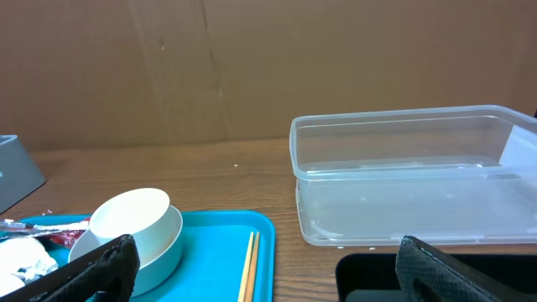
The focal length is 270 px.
<question>If the gripper swept sideways toward the white cup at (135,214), which of its sides, right or left, would the gripper reach first, as seen from the camera?</question>
<answer>Right.</answer>
<question>From the wrist camera's view, which side of the white cup faces toward the gripper: right or left?</question>
<answer>Right.</answer>
<question>To centre the small white dish at (155,271) by trimming the frame, which side should I trim, left or right?</question>
<answer>Right.</answer>
<question>If you were aiming the camera, would you swing it right or left to put the small white dish at (155,271) dead centre?</question>
<answer>Left.</answer>
